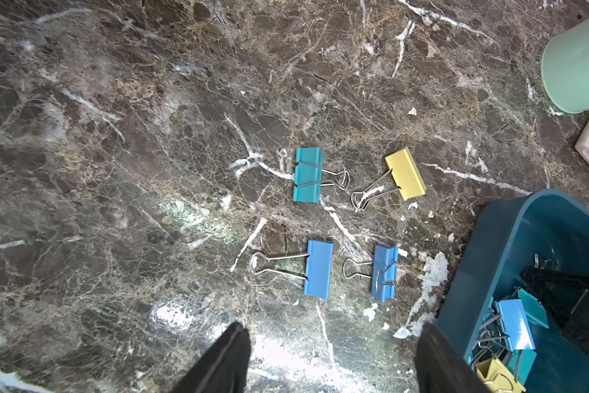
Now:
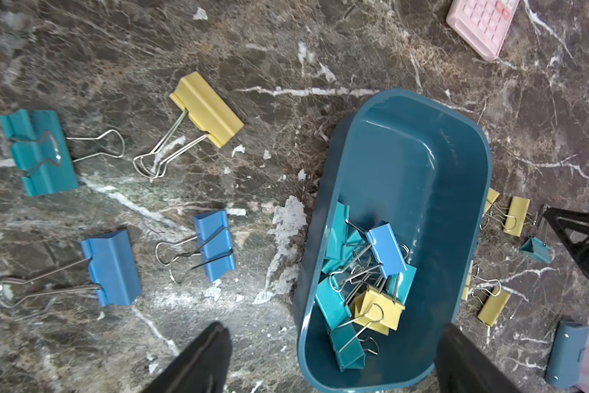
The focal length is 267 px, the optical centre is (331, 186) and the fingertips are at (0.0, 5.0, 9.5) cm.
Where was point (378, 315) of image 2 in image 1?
[507, 387]
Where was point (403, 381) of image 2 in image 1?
out of view
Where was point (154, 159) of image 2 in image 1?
[362, 197]
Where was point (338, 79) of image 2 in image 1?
[489, 172]
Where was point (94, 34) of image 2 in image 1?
[354, 112]
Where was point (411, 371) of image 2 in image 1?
out of view
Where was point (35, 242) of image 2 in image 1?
[281, 232]
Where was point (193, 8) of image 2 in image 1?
[409, 107]
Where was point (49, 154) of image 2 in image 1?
[319, 178]
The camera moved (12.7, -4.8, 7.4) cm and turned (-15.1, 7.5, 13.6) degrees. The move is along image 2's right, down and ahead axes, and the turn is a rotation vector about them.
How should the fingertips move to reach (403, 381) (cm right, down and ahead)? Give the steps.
Same point in image 1: out of view, so can't triangulate
Depth ≈ 25.2 cm
Right of the camera ≈ 6.8 cm
Down from the camera ≈ 17.3 cm
Offset = (right, down, depth) - fingertips = (6.8, 17.3, 25.2) - (0.0, 5.0, 9.5) = (6.8, 12.3, 15.7) cm
Would the fingertips close on that exact spot? no
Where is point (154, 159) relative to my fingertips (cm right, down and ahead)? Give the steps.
Same point in image 1: (362, 197)
Lens distortion: small
Corrected for the turn = (362, 197) rotated by (15.1, -7.5, -13.6) degrees = (321, 123)
Parallax in x = 321 - 154 = 167 px
Pixels from centre = 321 - 331 = -10 px
Depth = (focal length · move right - pixels from centre · move ahead) / parallax = (267 · 12.7 - (-10) · 7.4) / 167 = (3390.9 - (-74)) / 167 = 3464.9 / 167 = 20.7 cm
Right of the camera = (x - centre x) · depth / focal length = (154 - 331) · 20.7 / 267 = -13.7 cm
Down from the camera = (y - centre y) · depth / focal length = (159 - 186) · 20.7 / 267 = -2.1 cm
Offset = (right, down, depth) - fingertips = (-13.7, -2.1, 20.7) - (0.0, 5.0, 9.5) = (-13.7, -7.1, 11.2) cm
Would the fingertips close on that exact spot? no
